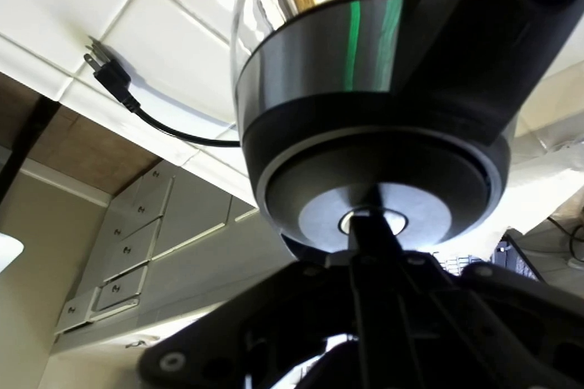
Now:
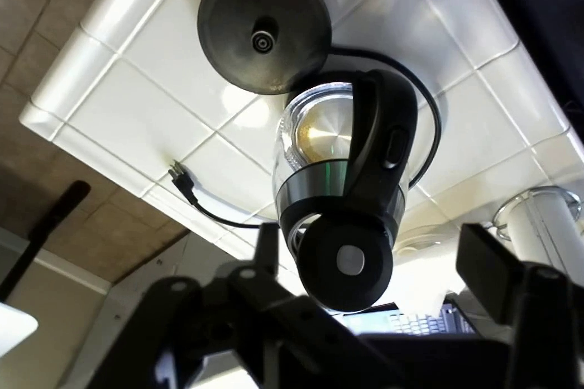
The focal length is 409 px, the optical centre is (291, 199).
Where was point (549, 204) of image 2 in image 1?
out of view
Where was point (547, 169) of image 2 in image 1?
out of view
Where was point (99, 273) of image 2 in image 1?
[96, 184]
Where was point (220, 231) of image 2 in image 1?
[186, 150]
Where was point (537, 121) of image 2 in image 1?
out of view
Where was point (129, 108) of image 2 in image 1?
out of view
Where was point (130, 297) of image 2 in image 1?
[129, 211]
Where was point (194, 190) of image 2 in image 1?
[133, 88]
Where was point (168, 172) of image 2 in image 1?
[85, 58]
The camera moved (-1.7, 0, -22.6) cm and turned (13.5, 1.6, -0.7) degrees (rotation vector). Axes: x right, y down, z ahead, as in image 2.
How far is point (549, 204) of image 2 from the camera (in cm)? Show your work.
In image 1: out of view, so can't triangulate
Depth ≈ 60.3 cm
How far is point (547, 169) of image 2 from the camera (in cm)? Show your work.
In image 1: out of view, so can't triangulate
Depth ≈ 59.2 cm
